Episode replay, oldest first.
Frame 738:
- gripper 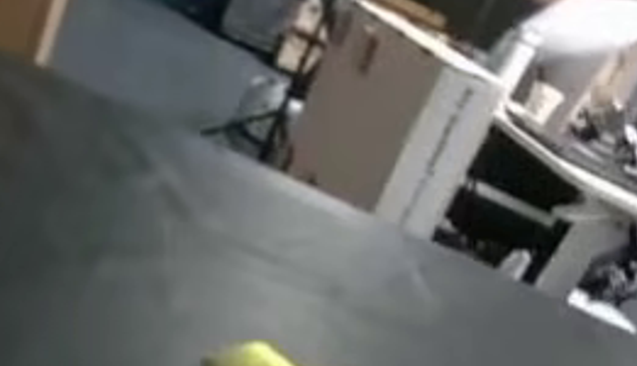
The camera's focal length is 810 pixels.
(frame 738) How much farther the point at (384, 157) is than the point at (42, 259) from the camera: 1.0 metres.
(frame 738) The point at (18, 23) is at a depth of 1.1 metres.
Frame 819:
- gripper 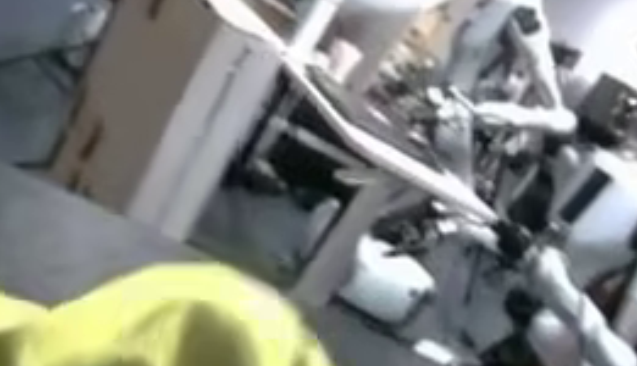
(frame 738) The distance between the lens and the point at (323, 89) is 1.8 metres.
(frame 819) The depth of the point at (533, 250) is 1.8 metres.
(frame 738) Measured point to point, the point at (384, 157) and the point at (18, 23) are 0.6 metres apart.
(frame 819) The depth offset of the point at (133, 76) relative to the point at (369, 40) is -1.1 metres.
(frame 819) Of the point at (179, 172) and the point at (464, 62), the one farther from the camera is the point at (464, 62).
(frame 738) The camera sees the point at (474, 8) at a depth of 2.2 metres.
